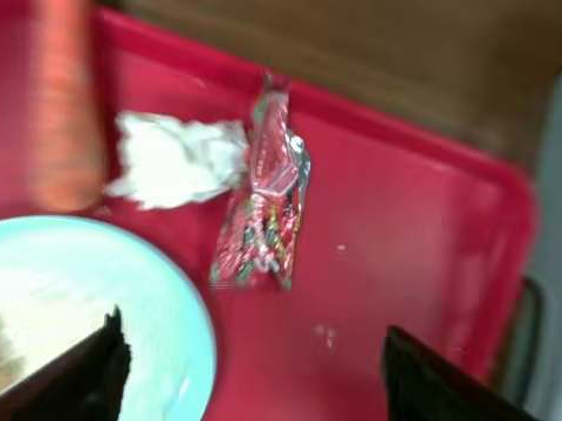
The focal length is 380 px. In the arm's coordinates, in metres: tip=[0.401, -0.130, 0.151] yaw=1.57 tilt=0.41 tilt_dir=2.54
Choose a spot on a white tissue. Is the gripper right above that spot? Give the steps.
White tissue: pixel (177, 158)
Spot straight below the gripper: (195, 236)
Error right in the picture: about -0.012 m
Error up in the picture: about 0.049 m
Picture right, in the arm's axes = (cos(yaw), sin(yaw)) = (cos(1.57), sin(1.57)) = (0.001, 1.000)
Picture up, in the arm's axes = (-sin(yaw), cos(yaw)) = (-1.000, 0.001)
Move = error right * picture right + error up * picture up = -0.012 * (0.001, 1.000) + 0.049 * (-1.000, 0.001) = (-0.049, -0.012) m
New position = tip + move = (0.401, -0.130) + (-0.049, -0.012) = (0.352, -0.142) m
Distance to move = sqrt((-0.049)^2 + (-0.012)^2) = 0.050 m
Lined up (within 0.02 m)? 0.050 >= 0.02, so no
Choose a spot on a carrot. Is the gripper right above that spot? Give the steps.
Carrot: pixel (66, 117)
Spot straight below the gripper: (195, 236)
Error right in the picture: about -0.066 m
Error up in the picture: about 0.068 m
Picture right, in the arm's axes = (cos(yaw), sin(yaw)) = (cos(1.57), sin(1.57)) = (0.001, 1.000)
Picture up, in the arm's axes = (-sin(yaw), cos(yaw)) = (-1.000, 0.001)
Move = error right * picture right + error up * picture up = -0.066 * (0.001, 1.000) + 0.068 * (-1.000, 0.001) = (-0.068, -0.066) m
New position = tip + move = (0.401, -0.130) + (-0.068, -0.066) = (0.333, -0.196) m
Distance to move = sqrt((-0.068)^2 + (-0.066)^2) = 0.095 m
Lined up (within 0.02 m)? 0.095 >= 0.02, so no
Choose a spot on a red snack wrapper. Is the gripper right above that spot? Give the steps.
Red snack wrapper: pixel (264, 200)
Spot straight below the gripper: (195, 236)
Error right in the picture: about 0.042 m
Error up in the picture: about 0.023 m
Picture right, in the arm's axes = (cos(yaw), sin(yaw)) = (cos(1.57), sin(1.57)) = (0.001, 1.000)
Picture up, in the arm's axes = (-sin(yaw), cos(yaw)) = (-1.000, 0.001)
Move = error right * picture right + error up * picture up = 0.042 * (0.001, 1.000) + 0.023 * (-1.000, 0.001) = (-0.023, 0.042) m
New position = tip + move = (0.401, -0.130) + (-0.023, 0.042) = (0.378, -0.088) m
Distance to move = sqrt((-0.023)^2 + 0.042^2) = 0.048 m
Lined up (within 0.02 m)? 0.048 >= 0.02, so no
